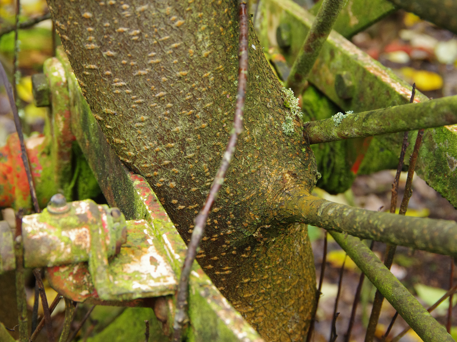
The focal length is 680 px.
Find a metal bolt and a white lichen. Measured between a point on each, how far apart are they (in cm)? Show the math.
Metal bolt: pixel (41, 90), depth ≈ 62.5 cm
White lichen: pixel (292, 112), depth ≈ 51.7 cm
Offset in the image plane ≈ 22.1 cm
Depth offset = 62.5 − 51.7 = 10.8 cm
Total distance = √(offset in the image plane² + depth offset²) = √(22.1² + 10.8²) = 24.6 cm
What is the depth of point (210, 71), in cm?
46.5
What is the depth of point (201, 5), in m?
0.447
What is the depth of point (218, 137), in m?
0.482
